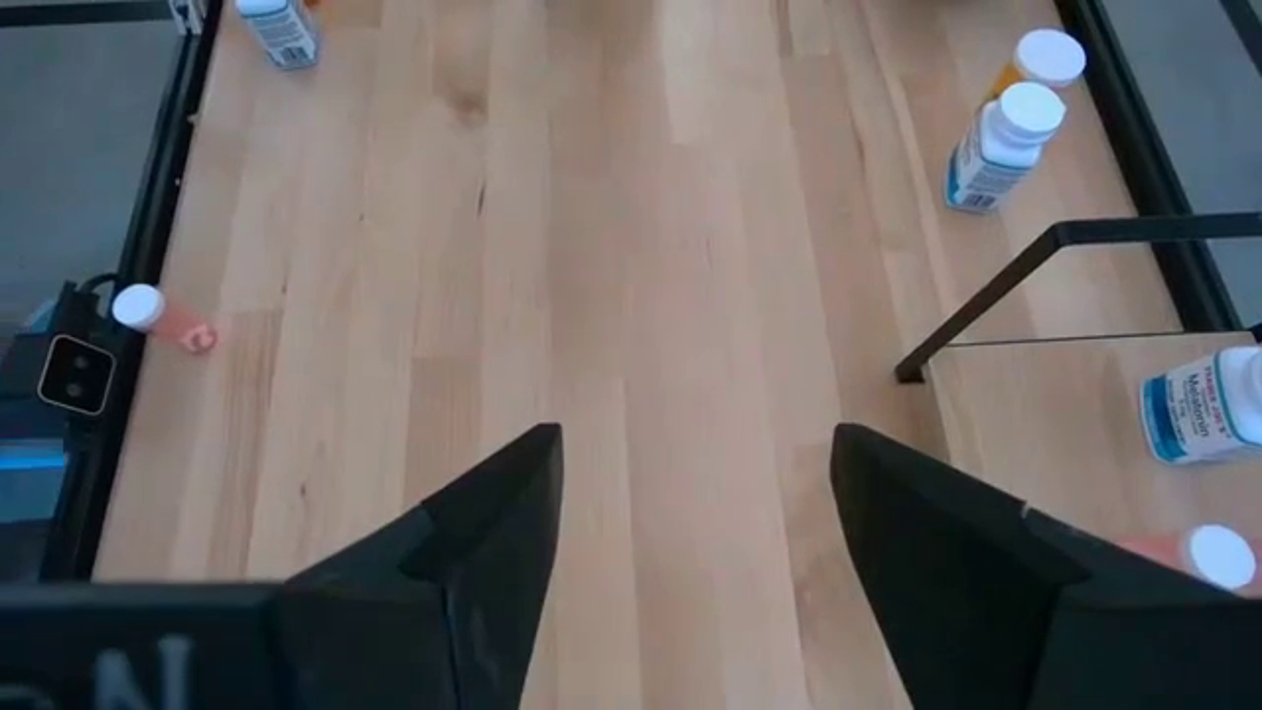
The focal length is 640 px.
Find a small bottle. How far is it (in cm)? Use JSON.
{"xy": [996, 154], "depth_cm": 41.3}
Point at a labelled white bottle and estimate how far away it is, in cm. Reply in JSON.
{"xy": [1203, 401], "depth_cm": 32.1}
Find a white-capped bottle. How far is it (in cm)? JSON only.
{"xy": [300, 32], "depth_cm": 49.5}
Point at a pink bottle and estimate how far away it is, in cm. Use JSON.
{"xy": [1207, 553], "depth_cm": 27.9}
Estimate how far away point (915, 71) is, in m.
0.51
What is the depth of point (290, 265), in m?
0.46
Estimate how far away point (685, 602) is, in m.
0.37
